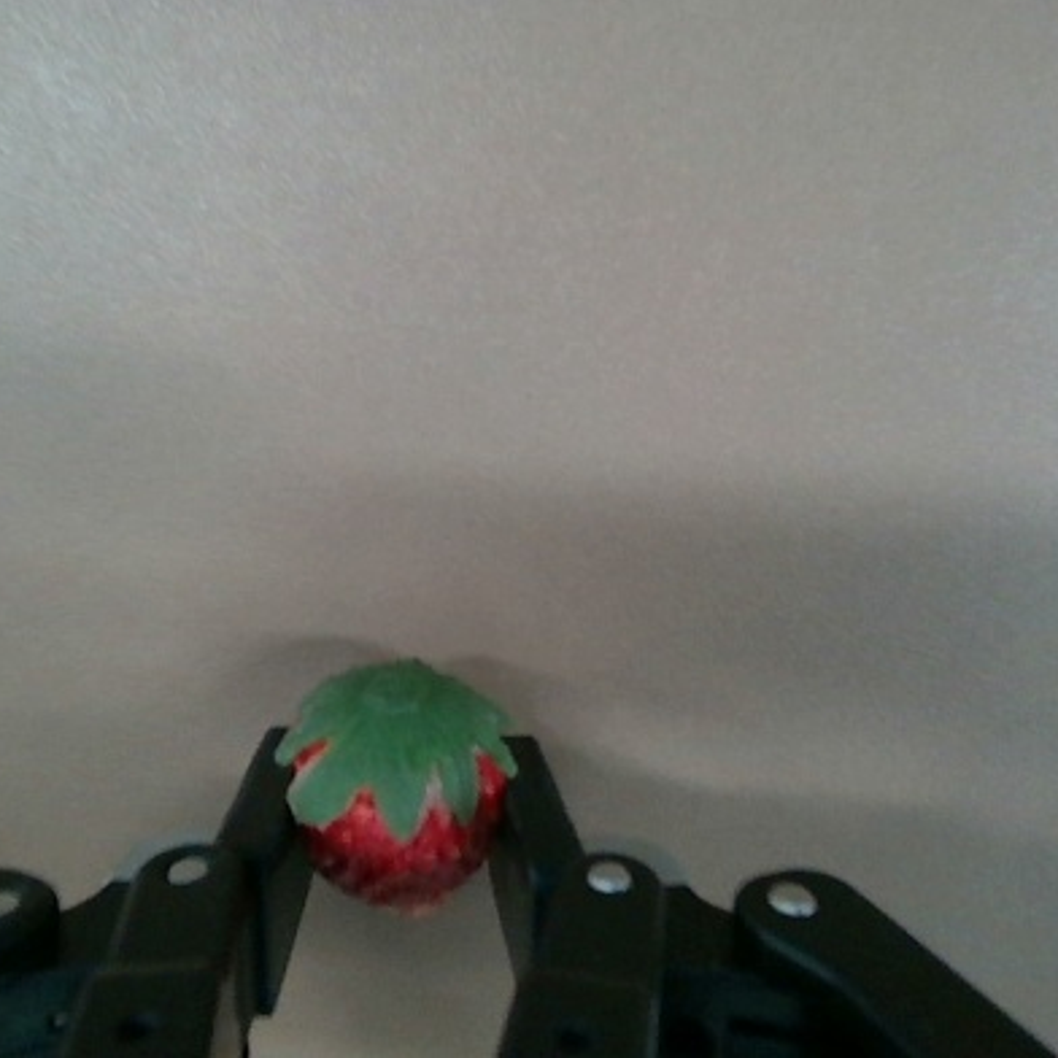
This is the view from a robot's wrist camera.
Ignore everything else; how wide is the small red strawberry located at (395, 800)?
31mm
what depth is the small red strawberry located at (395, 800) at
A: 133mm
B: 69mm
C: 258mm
A
